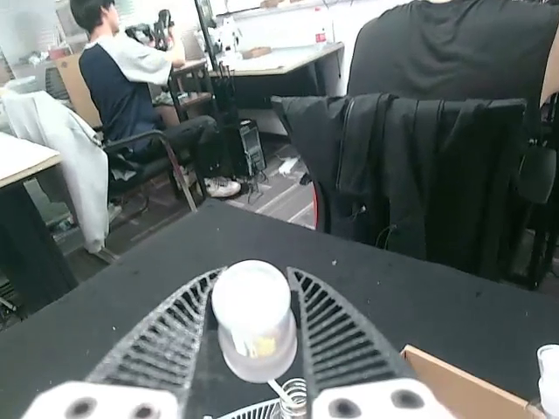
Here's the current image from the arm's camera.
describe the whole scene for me a gripper with ribbed black fingers is around a small clear container with a white lid, above a black tabletop. behind the table, two people are sitting with desks and other equipment around them. dark clothing hangs over the chair on the right, and something pale is draped over a chair on the left.
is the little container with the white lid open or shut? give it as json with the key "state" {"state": "shut"}
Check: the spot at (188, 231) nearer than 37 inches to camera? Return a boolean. true
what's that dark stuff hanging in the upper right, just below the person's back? it's a piece of black clothing, like a jacket, draped over the back of a chair.
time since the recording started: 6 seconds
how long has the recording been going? it's been going for 6 seconds.
